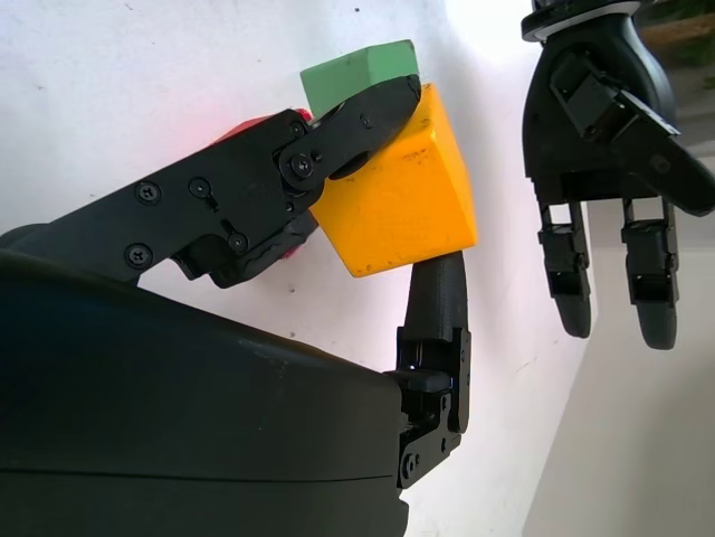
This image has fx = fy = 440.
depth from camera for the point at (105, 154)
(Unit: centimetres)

The point at (105, 154) sits about 17.0 cm away.

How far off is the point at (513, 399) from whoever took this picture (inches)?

It's about 19.4 in away.

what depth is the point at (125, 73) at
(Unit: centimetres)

Looks like 17.4 cm.

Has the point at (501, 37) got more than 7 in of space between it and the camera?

yes

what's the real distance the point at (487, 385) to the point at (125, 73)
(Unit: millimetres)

Best guess: 397 mm.

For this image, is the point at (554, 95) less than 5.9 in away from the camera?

no

